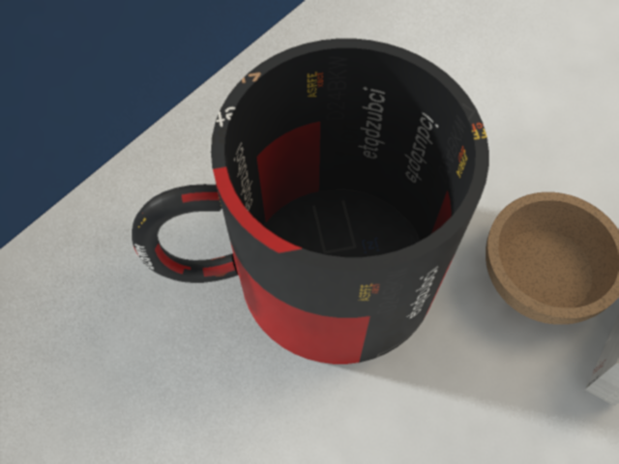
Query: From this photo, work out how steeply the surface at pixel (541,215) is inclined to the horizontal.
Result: roughly 72°
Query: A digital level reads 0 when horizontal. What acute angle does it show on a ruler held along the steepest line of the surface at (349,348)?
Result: roughly 89°
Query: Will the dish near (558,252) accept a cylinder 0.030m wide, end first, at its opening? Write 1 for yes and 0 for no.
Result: 1
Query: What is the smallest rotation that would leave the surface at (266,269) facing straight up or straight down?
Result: roughly 89°
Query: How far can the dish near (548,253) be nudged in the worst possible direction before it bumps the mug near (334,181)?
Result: roughly 0.018m
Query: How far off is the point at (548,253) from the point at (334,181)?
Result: roughly 0.105m
